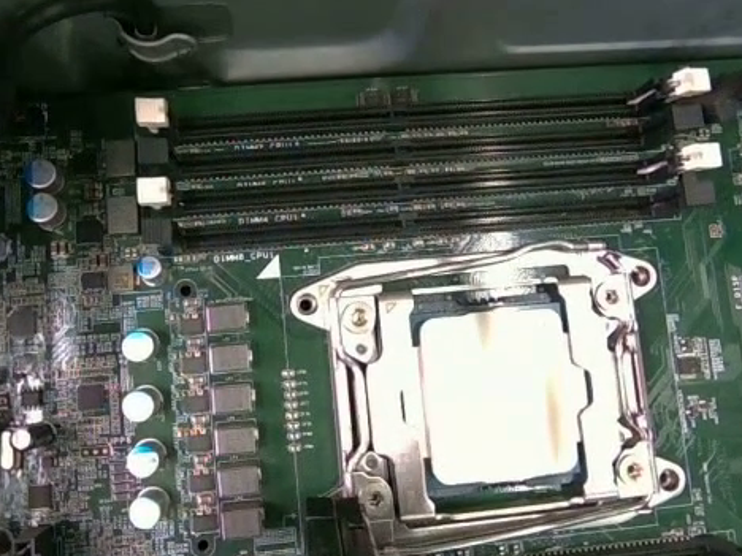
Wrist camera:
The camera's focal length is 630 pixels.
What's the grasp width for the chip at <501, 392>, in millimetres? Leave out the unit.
45
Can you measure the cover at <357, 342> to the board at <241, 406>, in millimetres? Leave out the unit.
34
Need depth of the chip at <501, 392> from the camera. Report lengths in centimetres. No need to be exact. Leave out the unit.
16
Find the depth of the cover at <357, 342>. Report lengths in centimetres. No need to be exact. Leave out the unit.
16
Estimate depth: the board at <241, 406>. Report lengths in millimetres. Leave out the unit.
159
